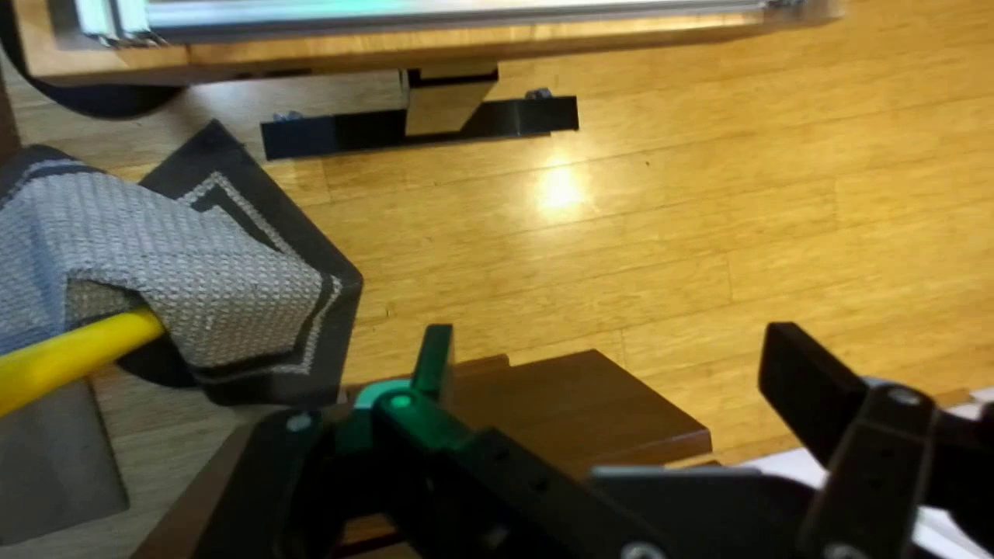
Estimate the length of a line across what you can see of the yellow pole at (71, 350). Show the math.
True span ≈ 6.2 cm
Edge pixels: (63, 334), (84, 376)
Span in pixels = √((84 - 63)² + (376 - 334)²) = 47 px
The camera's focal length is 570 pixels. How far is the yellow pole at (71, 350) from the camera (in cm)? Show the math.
Distance = focal length × true span / span in pixels = 570 × 6.2 / 47 = 75.2 cm
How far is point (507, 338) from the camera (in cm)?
136.8
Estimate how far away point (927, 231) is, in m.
1.516
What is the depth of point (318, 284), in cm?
117.9
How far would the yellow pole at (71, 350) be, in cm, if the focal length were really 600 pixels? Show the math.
Distance = focal length × true span / span in pixels = 600 × 6.2 / 47 = 79.1 cm
